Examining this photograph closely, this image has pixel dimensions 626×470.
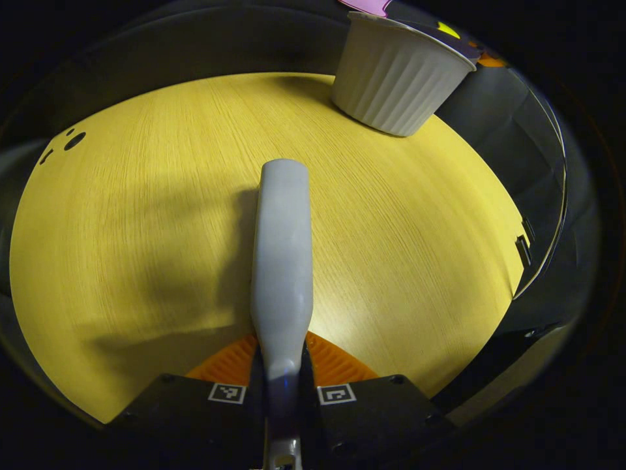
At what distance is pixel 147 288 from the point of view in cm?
12.1

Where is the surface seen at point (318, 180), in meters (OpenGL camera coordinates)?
(0.007, 0.063, -0.206)

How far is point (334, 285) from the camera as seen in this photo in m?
0.167

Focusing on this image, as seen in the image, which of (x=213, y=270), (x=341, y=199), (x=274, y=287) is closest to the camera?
(x=274, y=287)

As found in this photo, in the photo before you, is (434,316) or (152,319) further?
(434,316)

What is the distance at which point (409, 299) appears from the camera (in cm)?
18.2

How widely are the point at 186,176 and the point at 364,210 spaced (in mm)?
181

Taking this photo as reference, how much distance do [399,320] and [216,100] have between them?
15.67 inches

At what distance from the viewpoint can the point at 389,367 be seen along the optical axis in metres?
0.149

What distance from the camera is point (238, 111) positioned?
22.5 cm

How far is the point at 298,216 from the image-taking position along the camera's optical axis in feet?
0.409

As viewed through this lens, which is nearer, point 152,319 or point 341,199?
point 152,319

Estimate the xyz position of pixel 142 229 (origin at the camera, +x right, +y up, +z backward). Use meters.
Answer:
(-0.146, 0.006, -0.136)

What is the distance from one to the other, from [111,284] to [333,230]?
208 millimetres

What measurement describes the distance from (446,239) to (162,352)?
1.069ft

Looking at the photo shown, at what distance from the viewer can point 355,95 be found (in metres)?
0.241

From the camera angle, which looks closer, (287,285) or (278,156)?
(287,285)

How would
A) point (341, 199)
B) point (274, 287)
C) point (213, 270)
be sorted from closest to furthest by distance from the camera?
point (274, 287) < point (213, 270) < point (341, 199)

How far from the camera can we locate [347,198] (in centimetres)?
20.7

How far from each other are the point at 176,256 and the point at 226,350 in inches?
3.67

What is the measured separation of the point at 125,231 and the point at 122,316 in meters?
0.087

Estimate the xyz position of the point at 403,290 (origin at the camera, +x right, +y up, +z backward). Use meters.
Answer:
(0.090, -0.060, -0.184)

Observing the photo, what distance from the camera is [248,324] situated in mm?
137
